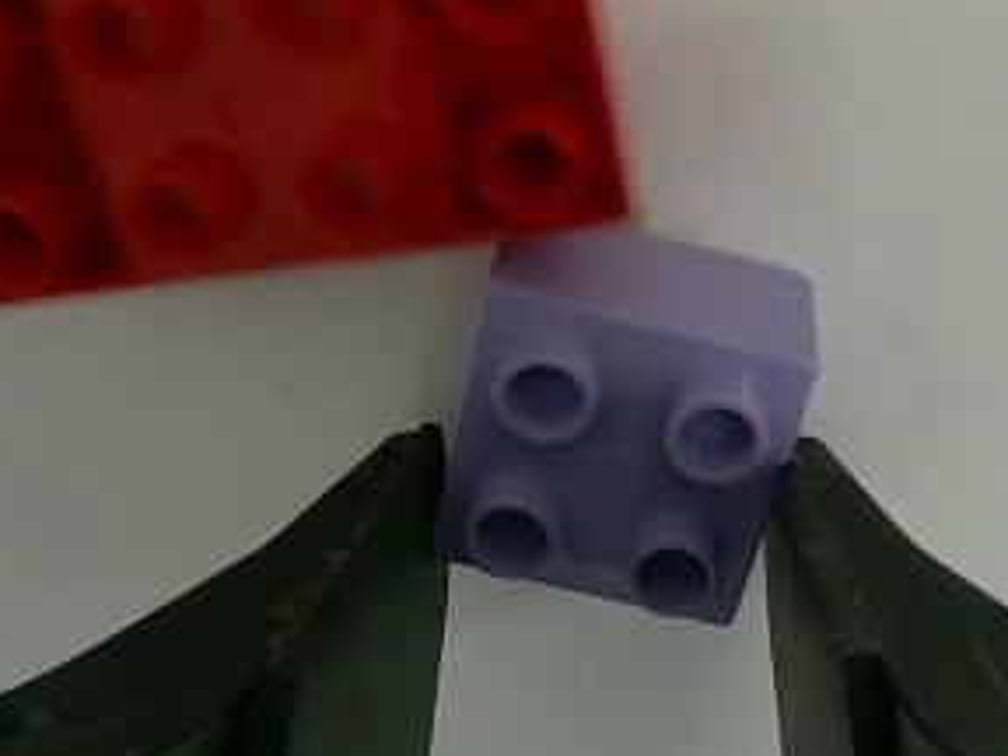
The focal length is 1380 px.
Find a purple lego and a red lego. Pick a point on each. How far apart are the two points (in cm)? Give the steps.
Purple lego: pixel (645, 365), depth ≈ 12.4 cm
Red lego: pixel (365, 71), depth ≈ 11.8 cm
Offset across the image ≈ 3.5 cm
Depth offset = 12.4 - 11.8 = 0.6 cm
Distance = sqrt(offset across the image^2 + depth offset^2) = sqrt(3.5^2 + 0.6^2) = 3.6 cm
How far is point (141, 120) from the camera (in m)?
0.120
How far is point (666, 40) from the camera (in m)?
0.131
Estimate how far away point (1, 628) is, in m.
0.166
